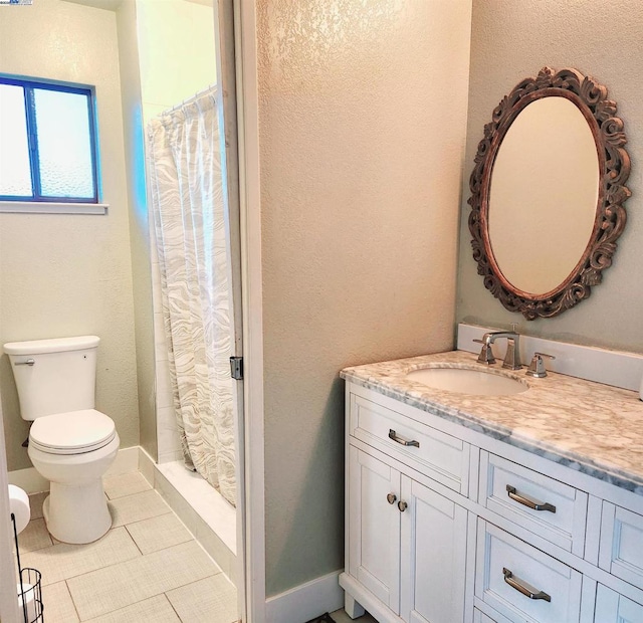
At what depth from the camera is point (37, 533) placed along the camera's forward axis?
2.32 meters

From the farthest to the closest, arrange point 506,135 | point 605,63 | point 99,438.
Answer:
1. point 99,438
2. point 506,135
3. point 605,63

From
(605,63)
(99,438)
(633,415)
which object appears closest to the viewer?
(633,415)

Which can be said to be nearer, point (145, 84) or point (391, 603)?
point (391, 603)

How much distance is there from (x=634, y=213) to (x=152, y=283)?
6.90 feet

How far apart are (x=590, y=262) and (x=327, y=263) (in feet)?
2.70

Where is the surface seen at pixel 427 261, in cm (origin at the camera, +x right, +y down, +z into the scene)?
(41, -19, 195)

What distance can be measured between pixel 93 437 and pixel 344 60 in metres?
1.82

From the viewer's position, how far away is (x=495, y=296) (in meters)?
1.90

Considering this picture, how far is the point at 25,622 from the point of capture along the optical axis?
150 centimetres

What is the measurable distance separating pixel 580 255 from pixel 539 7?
836 mm

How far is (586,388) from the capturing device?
4.99 feet

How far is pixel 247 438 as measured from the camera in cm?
164

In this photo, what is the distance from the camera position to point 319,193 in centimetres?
166

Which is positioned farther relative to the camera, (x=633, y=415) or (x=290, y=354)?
(x=290, y=354)

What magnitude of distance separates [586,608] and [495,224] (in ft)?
4.12

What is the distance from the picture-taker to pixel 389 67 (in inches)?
68.5

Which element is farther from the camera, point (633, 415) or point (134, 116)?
point (134, 116)

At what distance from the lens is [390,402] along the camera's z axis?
155 centimetres

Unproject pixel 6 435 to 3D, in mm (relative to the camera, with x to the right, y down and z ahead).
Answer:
(-1615, 636, 2613)

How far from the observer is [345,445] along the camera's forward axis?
1.79 metres

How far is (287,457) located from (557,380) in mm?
906

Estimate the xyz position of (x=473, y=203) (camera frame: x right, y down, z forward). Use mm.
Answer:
(582, -413, 1949)
